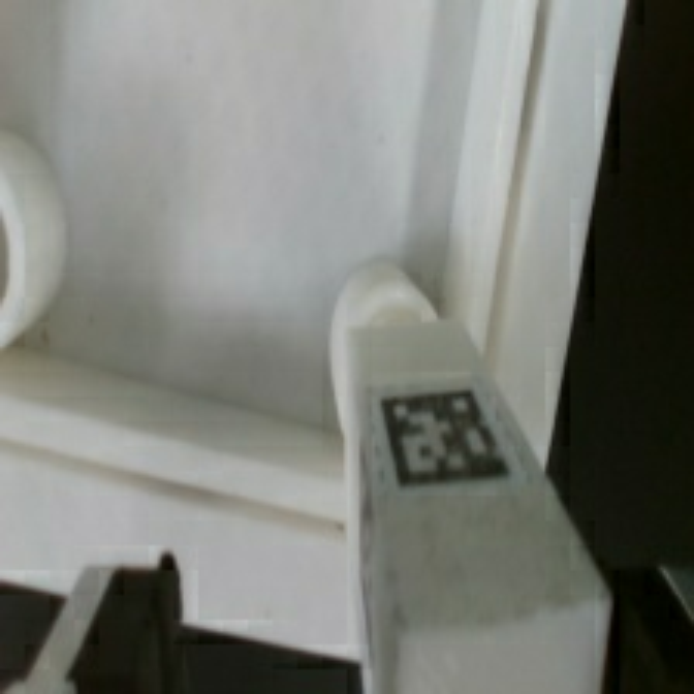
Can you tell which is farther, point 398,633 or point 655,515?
point 655,515

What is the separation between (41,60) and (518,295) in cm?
14.4

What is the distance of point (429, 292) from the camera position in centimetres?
16.7

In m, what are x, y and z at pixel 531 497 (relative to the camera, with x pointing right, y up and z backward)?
(0.030, -0.015, -0.082)

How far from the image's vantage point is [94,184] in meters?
0.15

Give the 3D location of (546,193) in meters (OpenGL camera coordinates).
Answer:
(0.055, 0.024, -0.140)

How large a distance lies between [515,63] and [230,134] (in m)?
0.09

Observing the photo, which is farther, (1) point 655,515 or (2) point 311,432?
(1) point 655,515

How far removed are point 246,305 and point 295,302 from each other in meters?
0.02

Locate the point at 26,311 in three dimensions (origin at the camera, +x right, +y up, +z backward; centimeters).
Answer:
(-8.7, 0.5, -13.2)

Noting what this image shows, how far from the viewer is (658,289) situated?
17.9 centimetres

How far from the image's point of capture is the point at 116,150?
0.15 metres

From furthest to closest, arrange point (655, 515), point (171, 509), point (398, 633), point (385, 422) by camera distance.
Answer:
point (655, 515) > point (171, 509) > point (385, 422) > point (398, 633)

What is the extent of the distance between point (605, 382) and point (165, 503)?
0.499 ft

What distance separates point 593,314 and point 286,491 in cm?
11.5

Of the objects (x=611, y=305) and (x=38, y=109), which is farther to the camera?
(x=611, y=305)

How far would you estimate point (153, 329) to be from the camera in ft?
0.51

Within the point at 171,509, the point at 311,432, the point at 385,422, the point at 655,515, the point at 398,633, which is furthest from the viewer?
the point at 655,515

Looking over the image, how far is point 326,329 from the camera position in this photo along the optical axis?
0.16 m

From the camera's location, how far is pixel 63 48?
14.3 cm

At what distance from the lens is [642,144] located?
171 mm

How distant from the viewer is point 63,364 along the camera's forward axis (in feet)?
0.49

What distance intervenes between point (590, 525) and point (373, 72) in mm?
125
